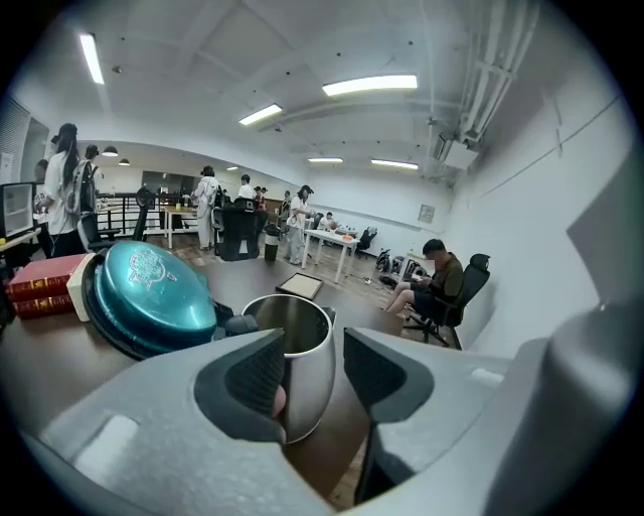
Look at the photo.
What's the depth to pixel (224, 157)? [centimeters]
Approximately 328.4 centimeters.
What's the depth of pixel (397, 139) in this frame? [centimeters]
Approximately 297.2 centimeters.
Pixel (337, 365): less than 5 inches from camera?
No.
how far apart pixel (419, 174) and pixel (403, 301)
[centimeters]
Approximately 452.7 centimeters.
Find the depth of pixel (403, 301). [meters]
Approximately 1.393 meters.
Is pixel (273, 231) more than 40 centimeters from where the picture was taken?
Yes.
